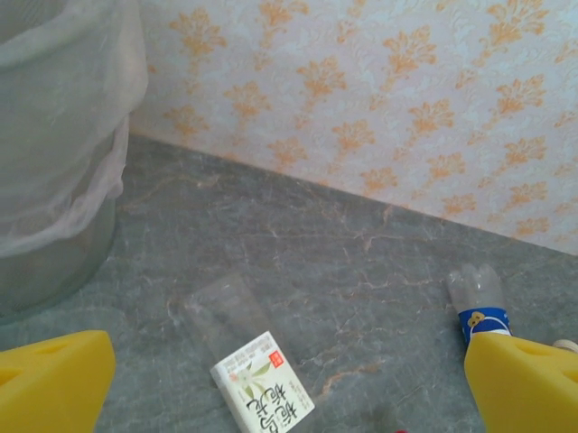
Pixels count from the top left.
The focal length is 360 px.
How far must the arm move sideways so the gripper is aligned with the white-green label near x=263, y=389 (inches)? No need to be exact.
1 in left.
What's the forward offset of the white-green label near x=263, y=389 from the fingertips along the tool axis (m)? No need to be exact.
0.15 m.
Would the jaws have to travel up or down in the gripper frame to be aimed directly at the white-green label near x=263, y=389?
Down.
